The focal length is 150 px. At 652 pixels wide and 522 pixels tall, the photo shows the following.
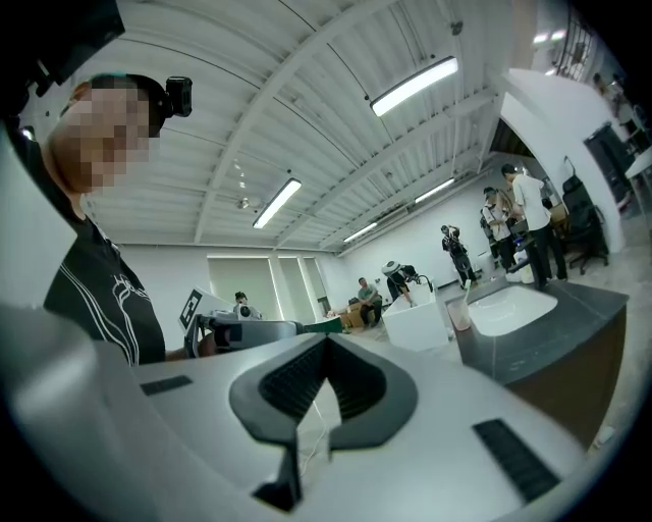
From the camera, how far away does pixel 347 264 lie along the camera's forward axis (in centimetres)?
513.1

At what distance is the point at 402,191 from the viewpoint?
11.400 ft

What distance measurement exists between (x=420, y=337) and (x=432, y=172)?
3671mm

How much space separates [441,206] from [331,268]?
3.900 meters

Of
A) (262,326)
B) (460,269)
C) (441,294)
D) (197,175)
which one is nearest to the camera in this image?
(262,326)

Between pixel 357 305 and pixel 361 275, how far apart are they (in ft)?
3.746

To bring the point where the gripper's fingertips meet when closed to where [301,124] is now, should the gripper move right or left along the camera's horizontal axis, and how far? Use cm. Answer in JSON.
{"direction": "left", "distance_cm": 28.8}

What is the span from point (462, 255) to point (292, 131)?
3755mm

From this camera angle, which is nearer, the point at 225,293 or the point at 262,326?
the point at 262,326

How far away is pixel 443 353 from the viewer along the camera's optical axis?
1277 millimetres

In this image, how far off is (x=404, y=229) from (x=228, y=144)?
454.4 centimetres

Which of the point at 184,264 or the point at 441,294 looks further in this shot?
the point at 441,294

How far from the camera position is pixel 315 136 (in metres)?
1.625

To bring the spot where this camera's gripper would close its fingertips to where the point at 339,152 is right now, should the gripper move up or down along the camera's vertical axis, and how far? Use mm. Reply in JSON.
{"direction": "up", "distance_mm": 1621}

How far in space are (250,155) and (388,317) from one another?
2.700 metres

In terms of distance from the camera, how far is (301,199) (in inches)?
106.54

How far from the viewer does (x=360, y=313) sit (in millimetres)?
3822

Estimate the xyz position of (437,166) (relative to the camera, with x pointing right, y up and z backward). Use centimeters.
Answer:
(261.3, 219.1, -284.2)

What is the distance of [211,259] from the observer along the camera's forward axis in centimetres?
276.4

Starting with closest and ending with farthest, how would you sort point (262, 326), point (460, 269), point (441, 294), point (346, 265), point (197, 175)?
point (262, 326)
point (197, 175)
point (460, 269)
point (441, 294)
point (346, 265)

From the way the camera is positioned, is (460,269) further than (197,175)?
Yes

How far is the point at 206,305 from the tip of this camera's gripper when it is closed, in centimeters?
17.2

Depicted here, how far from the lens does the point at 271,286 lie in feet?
12.079

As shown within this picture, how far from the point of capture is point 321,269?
4917 mm

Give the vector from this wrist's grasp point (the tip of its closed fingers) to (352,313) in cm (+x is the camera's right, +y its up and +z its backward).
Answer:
(72.5, -142.2, -393.8)

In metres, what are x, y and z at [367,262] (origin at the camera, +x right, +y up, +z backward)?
(1.288, -0.095, -4.794)

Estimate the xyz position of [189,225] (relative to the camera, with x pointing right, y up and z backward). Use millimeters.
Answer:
(-2382, 588, -2133)
